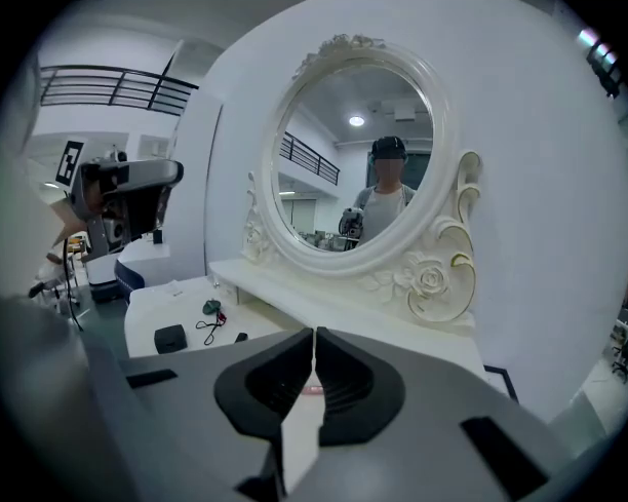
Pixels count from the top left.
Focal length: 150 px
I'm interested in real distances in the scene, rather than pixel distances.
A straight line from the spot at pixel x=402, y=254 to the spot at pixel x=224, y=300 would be 50.3 centimeters long.
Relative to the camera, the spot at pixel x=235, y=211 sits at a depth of 66.4 centimeters.
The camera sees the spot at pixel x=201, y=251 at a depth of 97.6 centimeters.
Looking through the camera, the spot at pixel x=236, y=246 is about 68.2 centimeters away.
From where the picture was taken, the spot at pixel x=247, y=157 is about 57.4 centimeters away.
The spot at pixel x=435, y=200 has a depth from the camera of 21.1 centimeters.
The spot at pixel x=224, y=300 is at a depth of 44.0 centimeters.
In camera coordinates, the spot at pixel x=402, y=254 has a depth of 26.0 centimeters.
